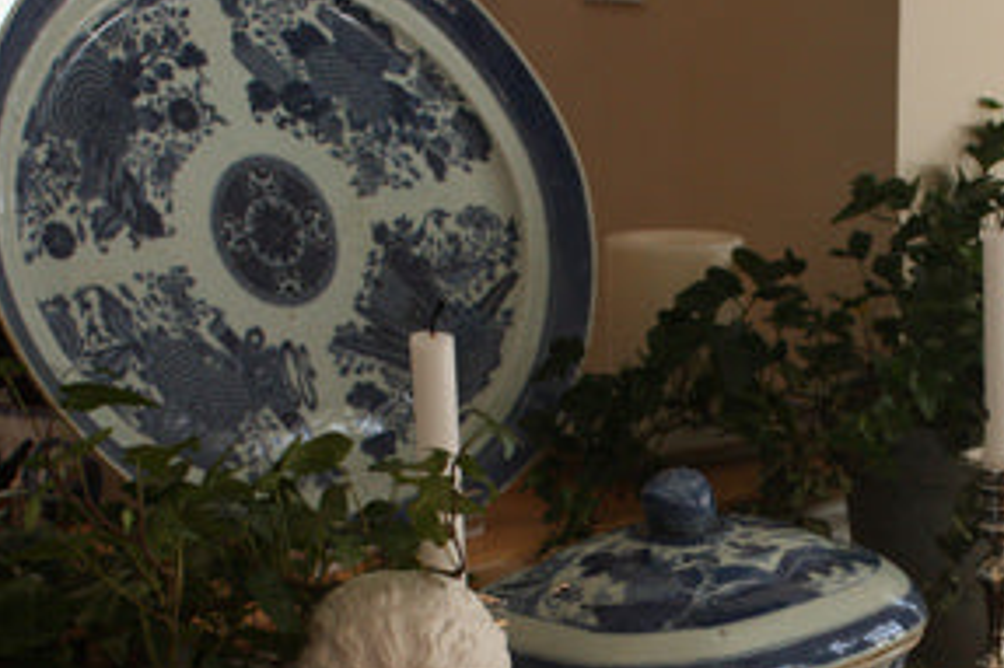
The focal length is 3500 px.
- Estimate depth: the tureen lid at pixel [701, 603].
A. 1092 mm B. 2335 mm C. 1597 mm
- B
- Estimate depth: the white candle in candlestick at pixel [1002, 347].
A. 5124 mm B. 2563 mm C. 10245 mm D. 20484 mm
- B
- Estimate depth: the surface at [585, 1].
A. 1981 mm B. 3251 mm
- B
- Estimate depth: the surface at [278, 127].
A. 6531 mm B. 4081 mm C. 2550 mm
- C
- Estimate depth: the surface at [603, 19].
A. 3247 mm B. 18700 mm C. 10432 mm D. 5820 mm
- A
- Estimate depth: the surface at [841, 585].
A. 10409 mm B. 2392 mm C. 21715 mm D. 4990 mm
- B
